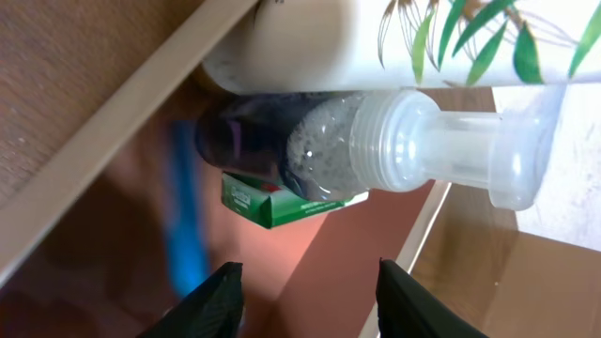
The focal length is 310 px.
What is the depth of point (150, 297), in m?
0.18
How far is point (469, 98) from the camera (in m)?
0.45
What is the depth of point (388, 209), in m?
0.25
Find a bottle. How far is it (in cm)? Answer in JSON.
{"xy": [349, 144], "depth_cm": 11.8}
